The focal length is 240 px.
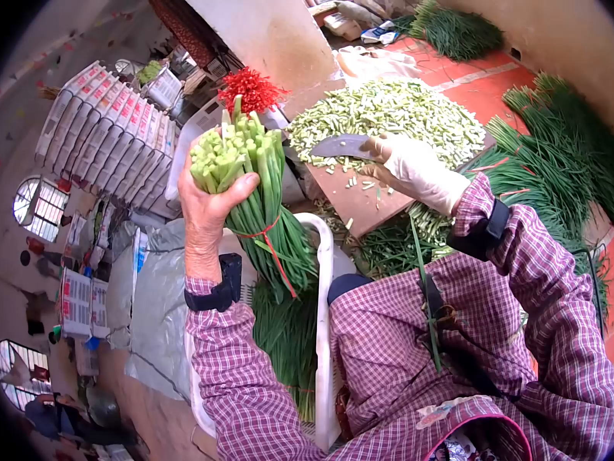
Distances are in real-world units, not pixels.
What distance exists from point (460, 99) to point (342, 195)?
953 millimetres

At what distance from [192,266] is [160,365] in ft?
2.339

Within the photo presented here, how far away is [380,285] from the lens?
428mm

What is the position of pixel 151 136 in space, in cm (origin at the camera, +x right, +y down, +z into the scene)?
(-95.8, -57.0, 112.6)

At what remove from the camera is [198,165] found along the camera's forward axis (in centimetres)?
21.0

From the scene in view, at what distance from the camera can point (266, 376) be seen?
294 mm

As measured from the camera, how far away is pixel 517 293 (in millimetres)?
214

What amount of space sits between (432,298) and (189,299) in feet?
1.457

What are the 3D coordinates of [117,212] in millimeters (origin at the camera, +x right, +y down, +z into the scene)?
(-1495, -144, 1395)

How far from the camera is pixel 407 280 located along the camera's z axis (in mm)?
445

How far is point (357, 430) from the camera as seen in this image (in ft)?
1.184

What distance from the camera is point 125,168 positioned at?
1.034 meters

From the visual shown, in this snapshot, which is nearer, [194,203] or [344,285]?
[194,203]

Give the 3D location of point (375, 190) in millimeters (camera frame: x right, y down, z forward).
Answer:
(140, -82, 466)

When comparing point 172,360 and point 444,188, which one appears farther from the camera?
point 172,360

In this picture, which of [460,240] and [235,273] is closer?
[460,240]

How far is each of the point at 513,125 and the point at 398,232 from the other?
79.0 cm

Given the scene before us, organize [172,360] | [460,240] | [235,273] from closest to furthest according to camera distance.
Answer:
[460,240]
[235,273]
[172,360]

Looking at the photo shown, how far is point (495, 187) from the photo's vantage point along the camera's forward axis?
50.4 cm

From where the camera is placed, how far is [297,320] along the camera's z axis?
30.73 inches

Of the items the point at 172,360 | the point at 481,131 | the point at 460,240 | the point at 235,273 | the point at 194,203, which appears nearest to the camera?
the point at 194,203

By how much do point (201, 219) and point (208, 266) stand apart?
0.199 ft

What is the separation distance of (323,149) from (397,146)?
0.967 ft
